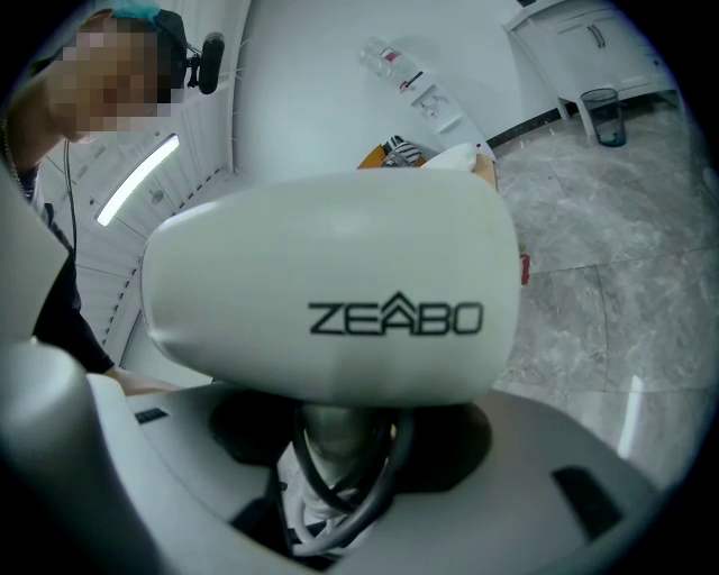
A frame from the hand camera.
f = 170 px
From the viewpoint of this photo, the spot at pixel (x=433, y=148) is 4 ft away.
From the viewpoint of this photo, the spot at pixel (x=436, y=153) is 4 ft away.
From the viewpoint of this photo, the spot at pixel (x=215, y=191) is 8 ft away.
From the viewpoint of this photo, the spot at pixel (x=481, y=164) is 1 ft away.
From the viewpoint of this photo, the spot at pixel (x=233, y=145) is 7 ft away.
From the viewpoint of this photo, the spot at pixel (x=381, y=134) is 4 ft away.
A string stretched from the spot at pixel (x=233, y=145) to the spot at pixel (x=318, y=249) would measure 12 ft.
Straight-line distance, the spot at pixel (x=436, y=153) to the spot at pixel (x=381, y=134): 2 ft.
